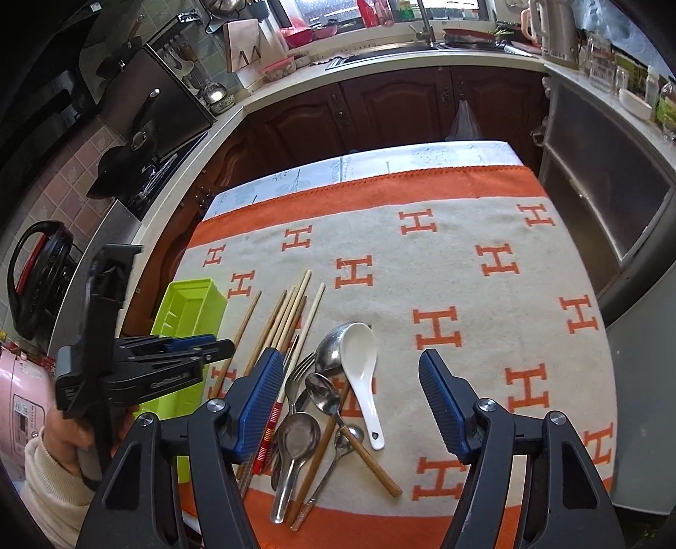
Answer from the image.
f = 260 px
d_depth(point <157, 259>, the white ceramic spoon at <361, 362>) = 191 mm
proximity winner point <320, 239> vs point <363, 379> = Point <363, 379>
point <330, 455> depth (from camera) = 215 mm
